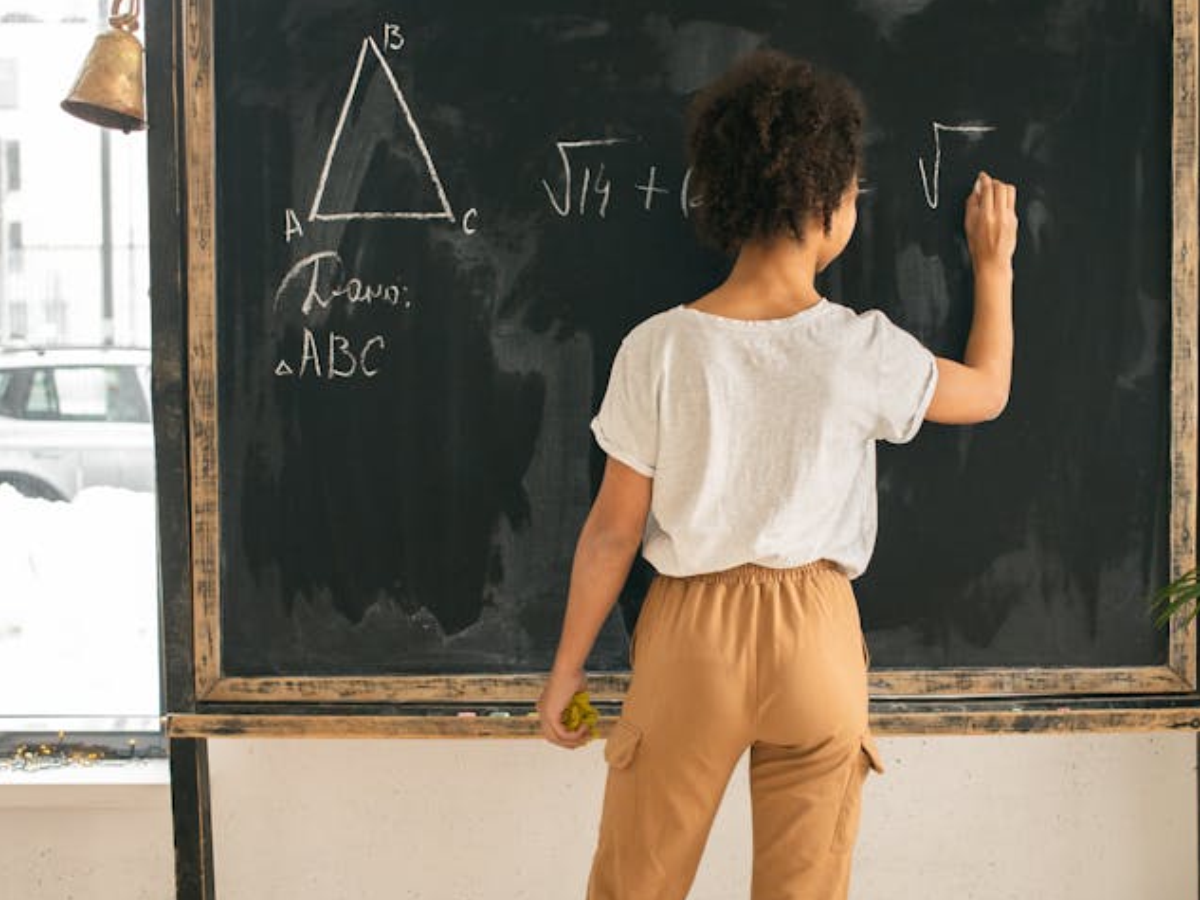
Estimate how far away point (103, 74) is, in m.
2.17
